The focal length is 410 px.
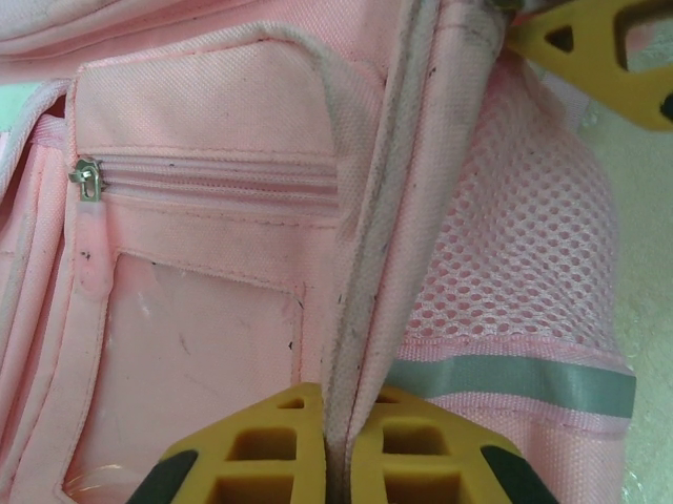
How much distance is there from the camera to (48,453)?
12.7 cm

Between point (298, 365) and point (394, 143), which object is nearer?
point (394, 143)

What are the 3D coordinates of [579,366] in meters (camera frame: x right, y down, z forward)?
(0.051, 0.024, 0.084)

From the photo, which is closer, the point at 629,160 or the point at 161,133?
the point at 161,133

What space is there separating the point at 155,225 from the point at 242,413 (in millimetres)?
64

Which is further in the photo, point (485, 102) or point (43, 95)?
point (43, 95)

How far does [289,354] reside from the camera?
0.325 ft

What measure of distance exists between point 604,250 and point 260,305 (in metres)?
0.081

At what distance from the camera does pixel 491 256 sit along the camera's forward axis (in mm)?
92

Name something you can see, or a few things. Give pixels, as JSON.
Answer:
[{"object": "mesh panel", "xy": [526, 273]}]

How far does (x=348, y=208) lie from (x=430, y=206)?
1.6cm

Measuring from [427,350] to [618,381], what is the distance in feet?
0.132

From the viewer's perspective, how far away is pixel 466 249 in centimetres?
9.1

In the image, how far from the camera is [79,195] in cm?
12.3

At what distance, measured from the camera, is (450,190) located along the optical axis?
2.89 inches

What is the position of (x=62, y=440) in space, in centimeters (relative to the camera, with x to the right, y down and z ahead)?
(-8.4, 6.0, 12.7)

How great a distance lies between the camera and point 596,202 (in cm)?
9.1

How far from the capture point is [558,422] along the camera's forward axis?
0.083 meters
